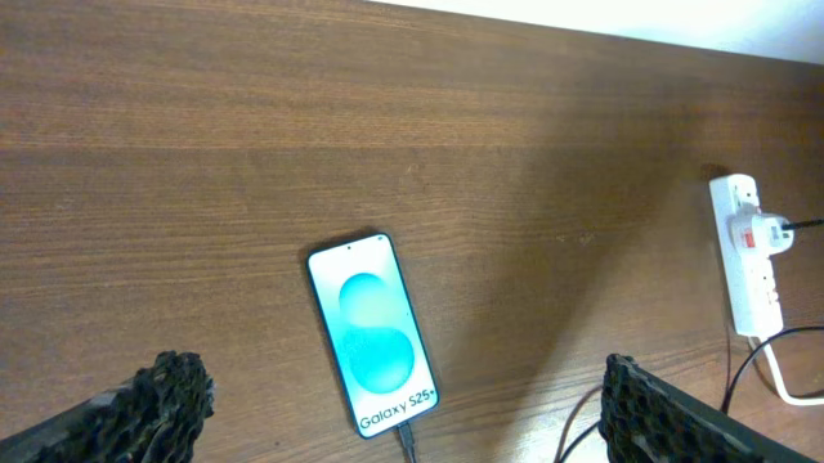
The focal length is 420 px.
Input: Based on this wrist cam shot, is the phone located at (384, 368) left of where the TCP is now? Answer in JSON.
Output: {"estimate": true}
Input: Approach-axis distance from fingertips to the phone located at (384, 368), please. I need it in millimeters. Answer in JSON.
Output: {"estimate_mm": 192}
